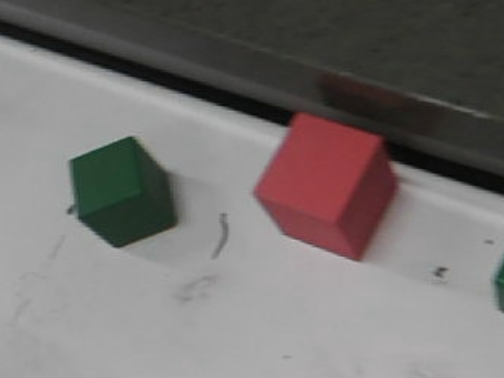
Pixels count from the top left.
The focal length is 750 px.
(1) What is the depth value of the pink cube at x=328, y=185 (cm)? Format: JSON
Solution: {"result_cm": 43.9}
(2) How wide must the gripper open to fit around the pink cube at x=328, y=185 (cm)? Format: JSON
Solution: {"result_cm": 7.8}
